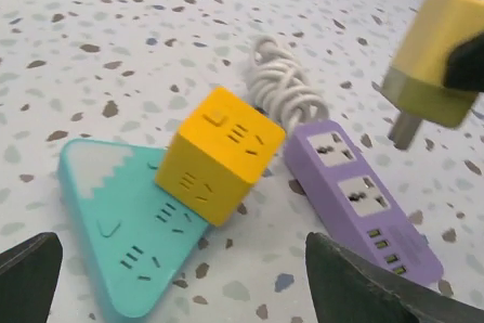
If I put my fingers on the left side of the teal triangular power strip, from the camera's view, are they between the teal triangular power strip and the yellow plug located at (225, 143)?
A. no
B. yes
A.
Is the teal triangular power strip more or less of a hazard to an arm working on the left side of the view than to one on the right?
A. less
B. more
B.
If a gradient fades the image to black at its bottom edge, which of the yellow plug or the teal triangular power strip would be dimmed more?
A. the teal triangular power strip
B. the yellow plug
A.
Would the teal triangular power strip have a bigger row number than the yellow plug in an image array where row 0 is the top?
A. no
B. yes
B.
